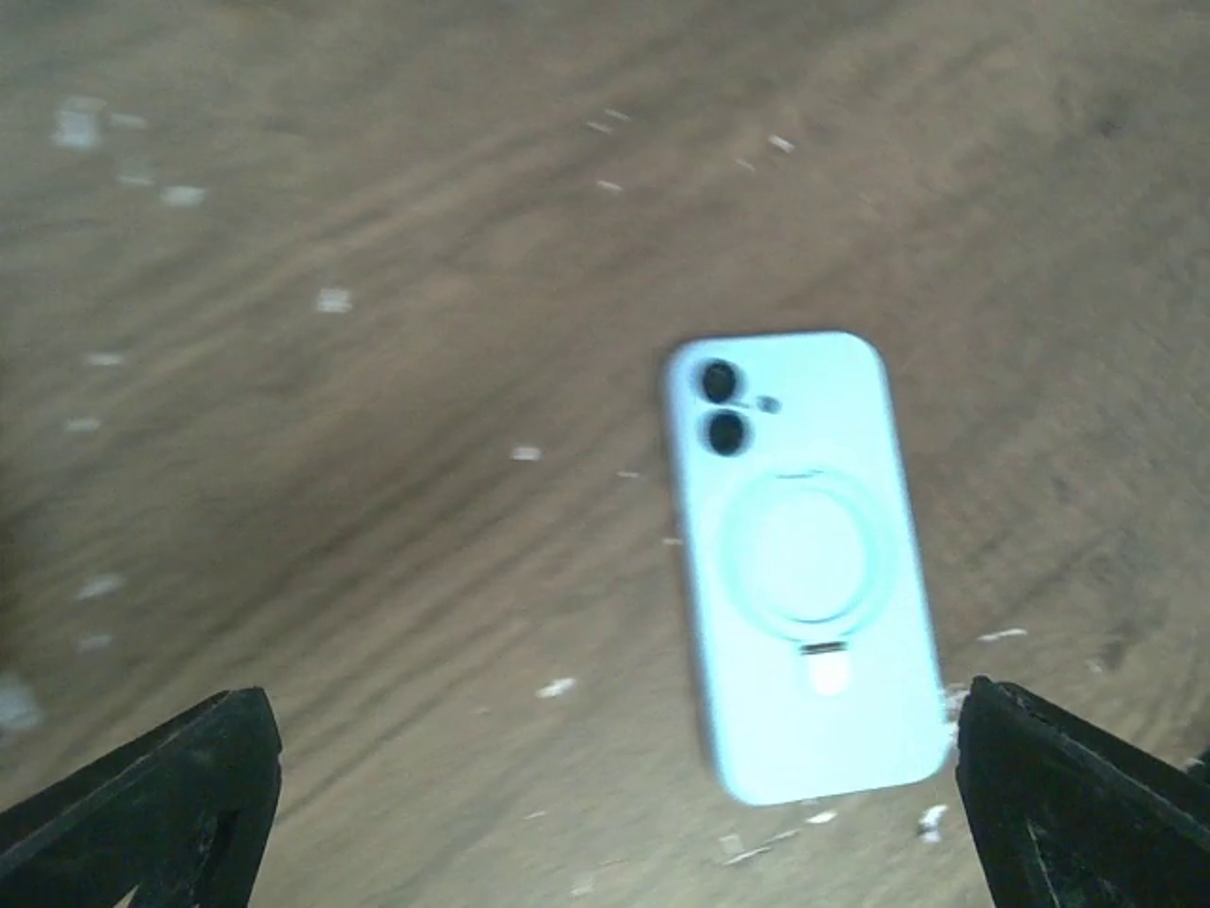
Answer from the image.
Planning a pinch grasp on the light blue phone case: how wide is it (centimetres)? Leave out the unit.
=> 7.9
